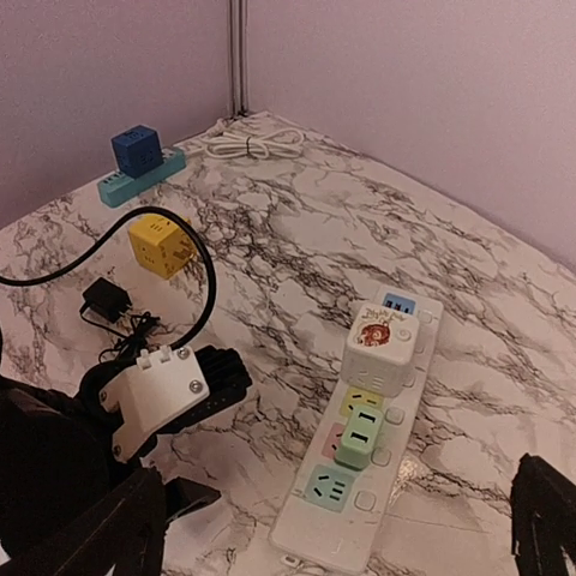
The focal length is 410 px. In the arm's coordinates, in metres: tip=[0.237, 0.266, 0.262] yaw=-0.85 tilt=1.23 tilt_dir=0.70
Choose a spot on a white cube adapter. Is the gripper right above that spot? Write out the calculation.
White cube adapter: pixel (379, 342)
Spot straight below the gripper: (310, 575)
Offset right in the picture ≈ 0.052 m
Offset up in the picture ≈ 0.174 m
Picture right, in the arm's axes = (cos(yaw), sin(yaw)) = (cos(-0.85), sin(-0.85)) = (0.660, -0.751)
Picture up, in the arm's axes = (-sin(yaw), cos(yaw)) = (0.751, 0.660)
Move = offset right × picture right + offset up × picture up = 0.052 × (0.660, -0.751) + 0.174 × (0.751, 0.660) = (0.165, 0.076) m
Target = tip + move = (0.237, 0.266) + (0.165, 0.076) = (0.402, 0.342) m
Length of the move = √(0.165² + 0.076²) = 0.182 m
Lined up (within 0.02 m)? 0.182 ≥ 0.02, so no
